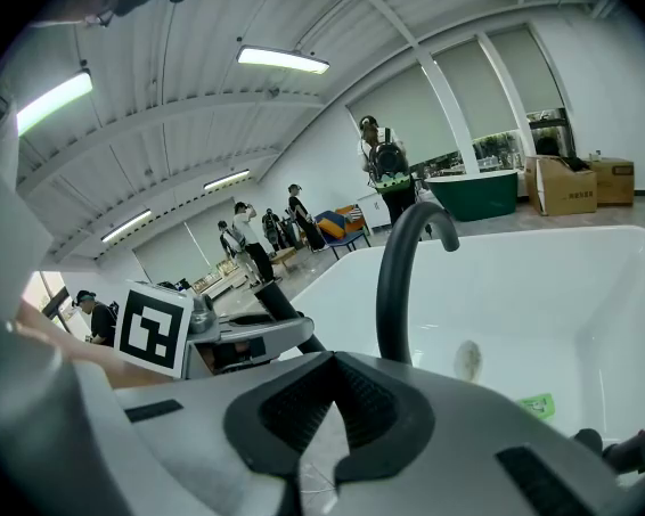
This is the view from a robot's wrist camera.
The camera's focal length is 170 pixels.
[request] how far behind the spot at (465, 221), depth-wise, is the spot at (237, 117) in m?
[reply] 0.33m
[request] Which is closer to the camera if you compare the spot at (213, 296) and the spot at (280, 213)?
[reply] The spot at (213, 296)
[request] For this photo, is the spot at (236, 320) or the spot at (201, 198) closer to the camera?
[reply] The spot at (236, 320)
[request] please estimate depth for the spot at (189, 273)
I need it in m.
[reply] 3.90m
[request] Please estimate how far the spot at (213, 296) lies from the spot at (236, 320). I need it in m.
[reply] 4.91m
